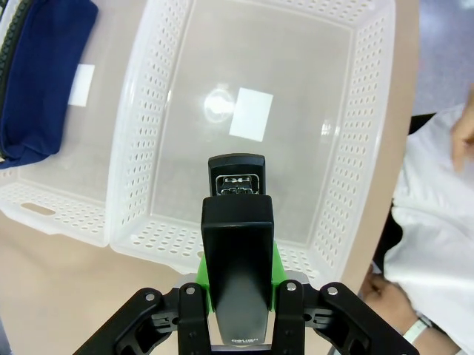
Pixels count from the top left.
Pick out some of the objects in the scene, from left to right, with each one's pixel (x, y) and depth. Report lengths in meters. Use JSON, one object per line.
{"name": "blue pencil case", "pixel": [44, 44], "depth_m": 0.207}
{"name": "white plastic basket", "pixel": [65, 193], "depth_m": 0.287}
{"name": "white paper piece", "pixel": [78, 96], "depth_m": 0.269}
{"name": "white paper piece", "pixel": [252, 109], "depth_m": 0.271}
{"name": "white plastic basket", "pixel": [326, 65], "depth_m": 0.261}
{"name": "white wristband", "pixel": [412, 335], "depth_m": 0.298}

